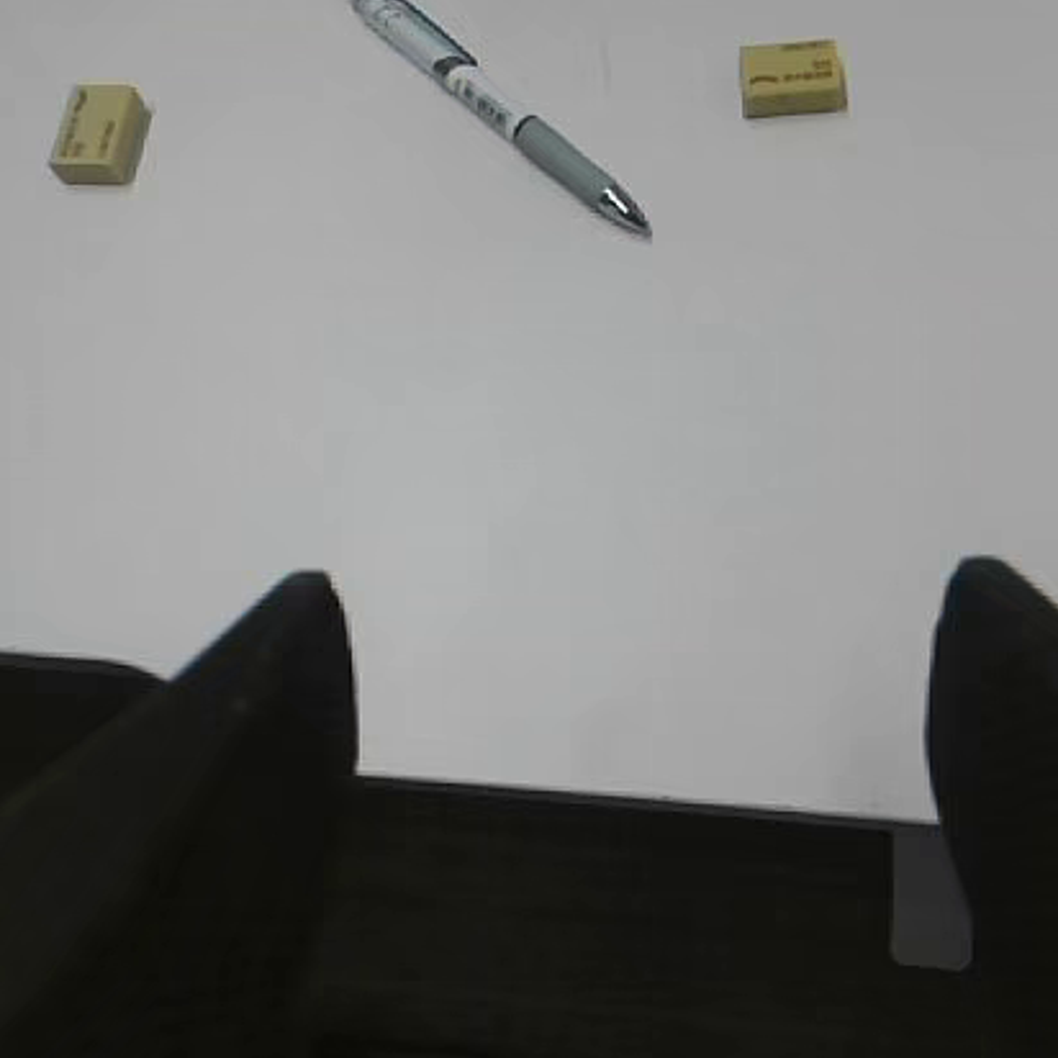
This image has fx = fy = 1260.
Would the eraser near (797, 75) survive a crop that discards the right half of the image? no
Should a planner that only sees the left half of the picture be able to grasp the eraser? no
